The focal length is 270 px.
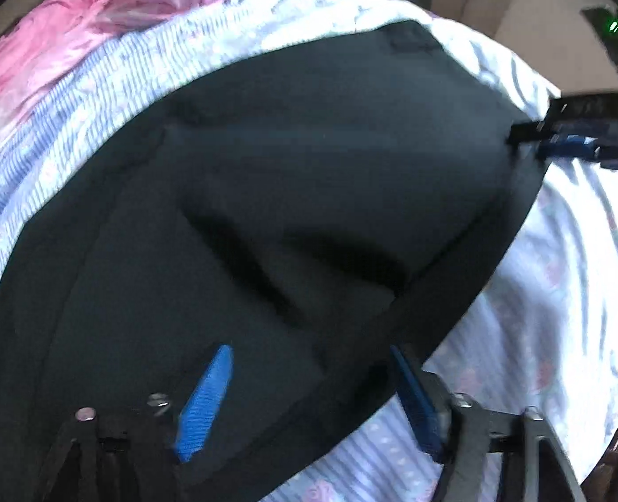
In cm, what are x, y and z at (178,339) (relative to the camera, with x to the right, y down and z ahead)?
(-6.8, 4.5, 12.4)

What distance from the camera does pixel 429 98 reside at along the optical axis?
0.580 ft

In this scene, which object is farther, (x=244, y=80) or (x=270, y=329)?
(x=244, y=80)

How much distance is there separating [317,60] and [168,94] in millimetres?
130

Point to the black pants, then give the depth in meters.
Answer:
[268, 205], 0.147 meters

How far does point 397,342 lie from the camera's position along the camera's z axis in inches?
4.83

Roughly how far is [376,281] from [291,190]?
0.225 ft

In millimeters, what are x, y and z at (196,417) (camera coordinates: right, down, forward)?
(-37, 53, 71)

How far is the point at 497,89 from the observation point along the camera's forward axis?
189 millimetres

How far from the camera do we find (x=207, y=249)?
0.140 meters

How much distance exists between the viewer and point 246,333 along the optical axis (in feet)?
0.413

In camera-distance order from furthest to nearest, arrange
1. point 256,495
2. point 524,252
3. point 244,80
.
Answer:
point 244,80
point 524,252
point 256,495

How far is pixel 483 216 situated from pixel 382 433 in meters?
0.139

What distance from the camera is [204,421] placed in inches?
3.06

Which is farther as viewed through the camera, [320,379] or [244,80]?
[244,80]

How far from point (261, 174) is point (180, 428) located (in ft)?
0.443

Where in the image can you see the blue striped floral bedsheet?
(556,330)

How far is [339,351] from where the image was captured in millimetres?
122

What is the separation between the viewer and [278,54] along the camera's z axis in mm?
196
